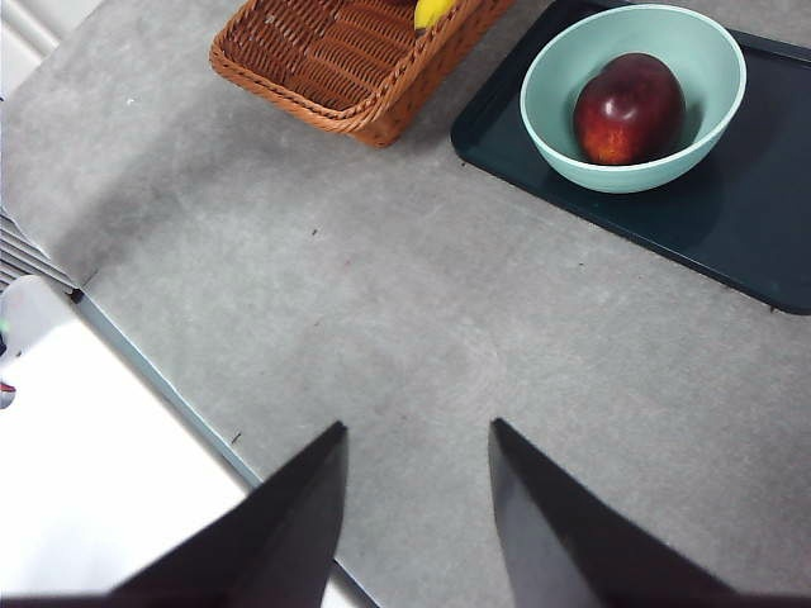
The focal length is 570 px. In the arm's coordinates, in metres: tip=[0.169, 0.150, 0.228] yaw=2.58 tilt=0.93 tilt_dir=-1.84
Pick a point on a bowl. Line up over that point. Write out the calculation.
Bowl: at (558, 61)
Going straight down, the gripper lands at: (557, 546)
Error right in the picture: about 0.039 m
Error up in the picture: about 0.281 m
Picture right, in the arm's axes = (cos(yaw), sin(yaw)) = (cos(2.58), sin(2.58)) = (-0.846, 0.533)
Picture up, in the arm's axes = (-sin(yaw), cos(yaw)) = (-0.533, -0.846)
Move = error right * picture right + error up * picture up = 0.039 * (-0.846, 0.533) + 0.281 * (-0.533, -0.846) = (-0.183, -0.217) m
Goal = tip + move = (0.169, 0.150) + (-0.183, -0.217) = (-0.014, -0.067) m
Distance to move = sqrt((-0.183)^2 + (-0.217)^2) = 0.284 m
Lined up before the move (within 0.02 m)? 0.284 >= 0.02, so no
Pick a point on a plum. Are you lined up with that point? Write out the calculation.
Plum: at (630, 107)
Going straight down, the gripper lands at: (557, 546)
Error right in the picture: about 0.074 m
Error up in the picture: about 0.219 m
Picture right, in the arm's axes = (cos(yaw), sin(yaw)) = (cos(2.58), sin(2.58)) = (-0.846, 0.533)
Picture up, in the arm's axes = (-sin(yaw), cos(yaw)) = (-0.533, -0.846)
Move = error right * picture right + error up * picture up = 0.074 * (-0.846, 0.533) + 0.219 * (-0.533, -0.846) = (-0.179, -0.146) m
Goal = tip + move = (0.169, 0.150) + (-0.179, -0.146) = (-0.010, 0.004) m
Distance to move = sqrt((-0.179)^2 + (-0.146)^2) = 0.231 m
Lined up (within 0.02 m)? 0.231 >= 0.02, so no
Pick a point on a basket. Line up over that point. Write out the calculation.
Basket: at (331, 65)
Going straight down, the gripper lands at: (557, 546)
Error right in the picture: about -0.144 m
Error up in the picture: about 0.382 m
Picture right, in the arm's axes = (cos(yaw), sin(yaw)) = (cos(2.58), sin(2.58)) = (-0.846, 0.533)
Picture up, in the arm's axes = (-sin(yaw), cos(yaw)) = (-0.533, -0.846)
Move = error right * picture right + error up * picture up = -0.144 * (-0.846, 0.533) + 0.382 * (-0.533, -0.846) = (-0.082, -0.400) m
Goal = tip + move = (0.169, 0.150) + (-0.082, -0.400) = (0.087, -0.250) m
Distance to move = sqrt((-0.082)^2 + (-0.400)^2) = 0.408 m
Lined up before the move (within 0.02 m)? 0.408 >= 0.02, so no
